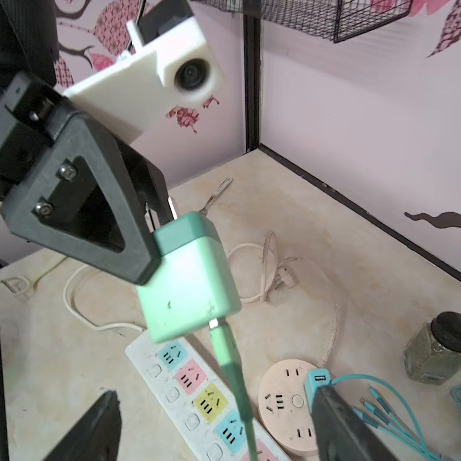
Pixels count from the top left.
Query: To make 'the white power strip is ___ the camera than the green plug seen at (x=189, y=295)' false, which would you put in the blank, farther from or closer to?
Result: closer to
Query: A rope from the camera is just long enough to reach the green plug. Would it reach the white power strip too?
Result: no
